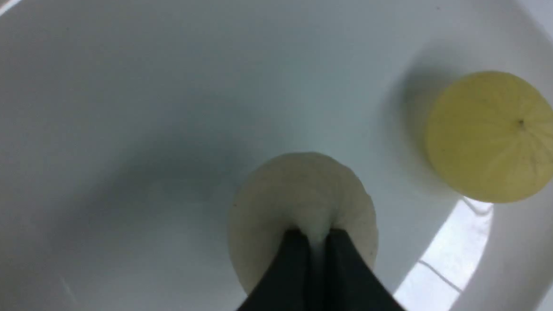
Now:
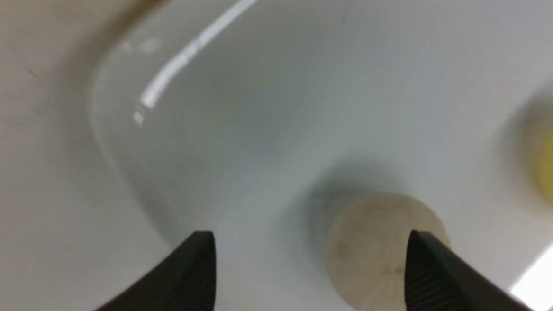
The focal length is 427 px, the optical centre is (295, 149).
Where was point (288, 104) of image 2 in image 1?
[126, 99]
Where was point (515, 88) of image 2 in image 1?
[393, 58]
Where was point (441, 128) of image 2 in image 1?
[319, 111]
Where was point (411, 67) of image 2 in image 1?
[277, 42]
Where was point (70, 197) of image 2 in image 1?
out of view
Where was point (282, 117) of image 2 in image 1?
[120, 116]
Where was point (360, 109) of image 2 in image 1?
[222, 97]
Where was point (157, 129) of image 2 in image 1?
out of view
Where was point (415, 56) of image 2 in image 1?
[280, 28]
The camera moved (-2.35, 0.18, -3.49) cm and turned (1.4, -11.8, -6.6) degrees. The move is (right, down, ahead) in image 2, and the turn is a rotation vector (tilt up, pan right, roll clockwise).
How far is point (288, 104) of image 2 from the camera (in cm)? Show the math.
Same point in image 1: (126, 99)
Lens distortion: small
Without the rotation = (126, 99) rotated by (-1.4, 11.8, 6.6) degrees = (227, 99)
Parallax in x = 227 - 288 = -61 px
Pixels from centre = 227 - 295 = -68 px
Depth = (focal length × move right - pixels from centre × move ahead) / parallax = (427 × (-2.35) - (-68) × (-3.49)) / (-61) = (-1003.45 - 237.32) / (-61) = -1240.77 / (-61) = 20.3 cm
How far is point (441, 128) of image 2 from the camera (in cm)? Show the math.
Same point in image 1: (319, 111)
Lens distortion: small
Without the rotation = (319, 111) rotated by (-1.4, 11.8, 6.6) degrees = (413, 129)
Parallax in x = 413 - 441 = -28 px
Pixels from centre = 413 - 295 = 118 px
Depth = (focal length × move right - pixels from centre × move ahead) / parallax = (427 × (-2.35) - 118 × (-3.49)) / (-28) = (-1003.45 - (-411.82)) / (-28) = -591.63 / (-28) = 21.1 cm
